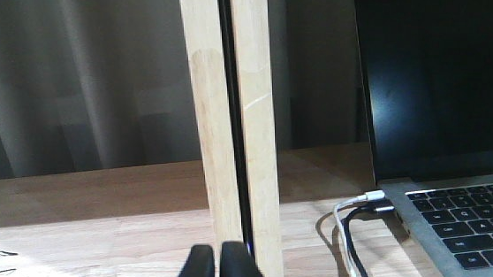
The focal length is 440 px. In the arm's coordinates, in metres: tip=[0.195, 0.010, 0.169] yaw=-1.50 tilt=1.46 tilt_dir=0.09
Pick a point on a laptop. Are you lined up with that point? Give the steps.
Laptop: pixel (434, 26)
Spot straight below the gripper: below the image
Gap right in the image ≈ 0.219 m
Gap up in the image ≈ 0.359 m
Image right, in the arm's axes = (cos(yaw), sin(yaw)) = (cos(-1.50), sin(-1.50)) = (0.071, -0.997)
Image up, in the arm's axes = (-sin(yaw), cos(yaw)) = (0.997, 0.071)
Move = gap right × image right + gap up × image up = 0.219 × (0.071, -0.997) + 0.359 × (0.997, 0.071) = (0.373, -0.193) m
Target = tip + move = (0.195, 0.010) + (0.373, -0.193) = (0.568, -0.183) m
Length of the move = √(0.373² + (-0.193)²) = 0.420 m
Lined up (within 0.02 m)? 0.420 ≥ 0.02, so no
